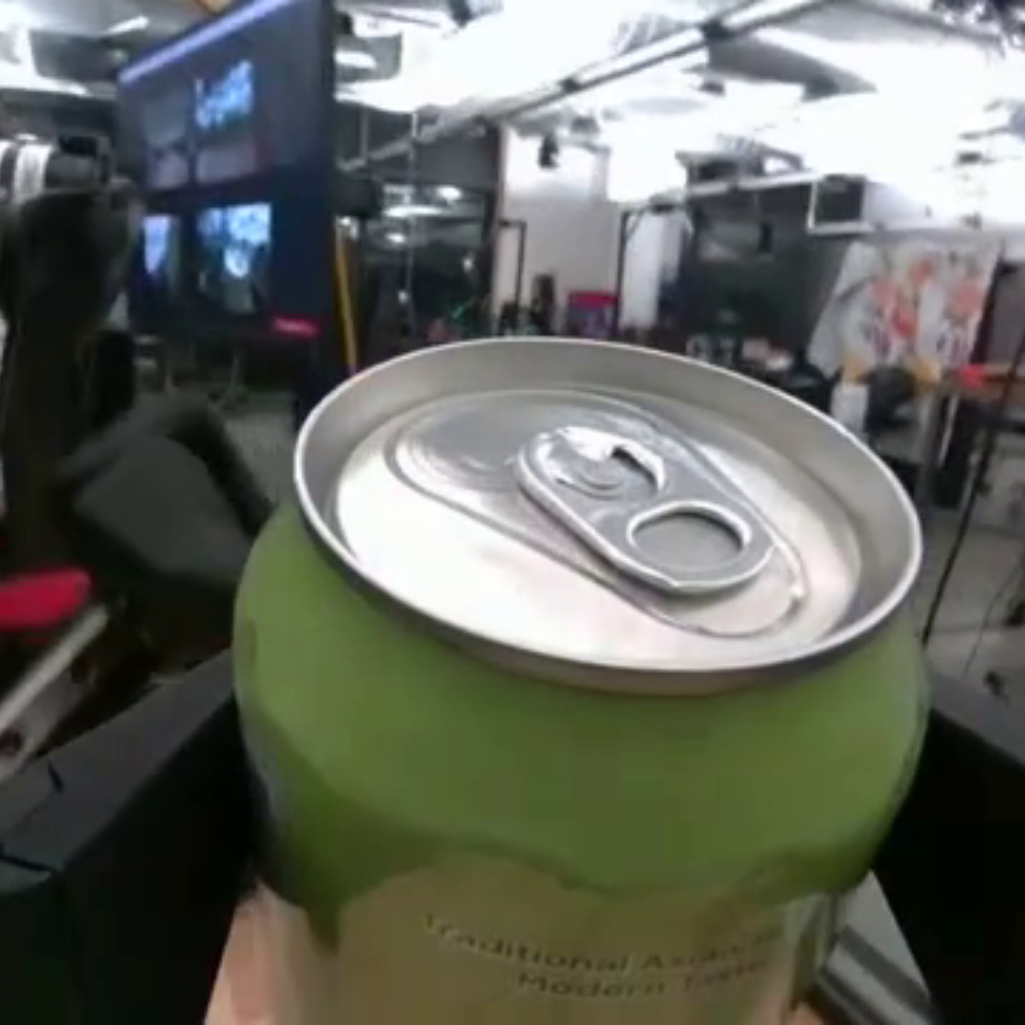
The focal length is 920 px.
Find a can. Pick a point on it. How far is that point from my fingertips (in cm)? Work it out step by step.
Where the fingertips would meet: at (564, 676), depth ≈ 10.9 cm
Can: at (579, 664), depth ≈ 6.3 cm
Ahead = object depth - fingertip depth = 6.3 - 10.9 = -4.6 cm
Right of the fingertips ≈ -0.3 cm
Down from the fingertips ≈ -0.9 cm
Total distance = √(ahead² + right² + down²) = √((-4.6)² + (-0.3)² + (-0.9)²) = 4.7 cm
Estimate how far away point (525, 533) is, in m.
0.076
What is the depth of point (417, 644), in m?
0.067
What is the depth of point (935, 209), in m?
5.283
